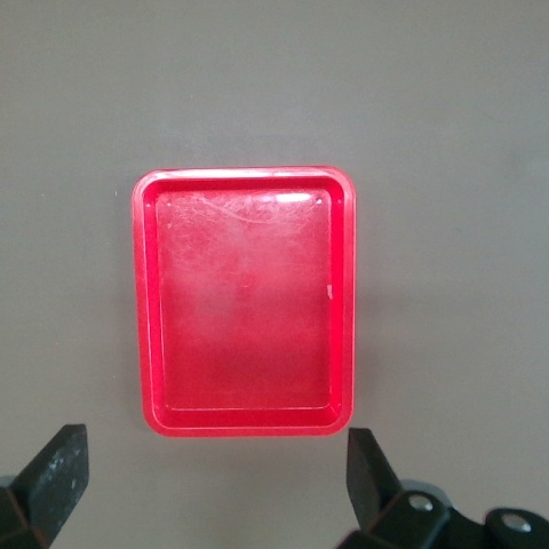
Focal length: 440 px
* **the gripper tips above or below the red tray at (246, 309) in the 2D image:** below
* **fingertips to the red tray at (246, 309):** 407 mm
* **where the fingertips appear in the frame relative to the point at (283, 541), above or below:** above
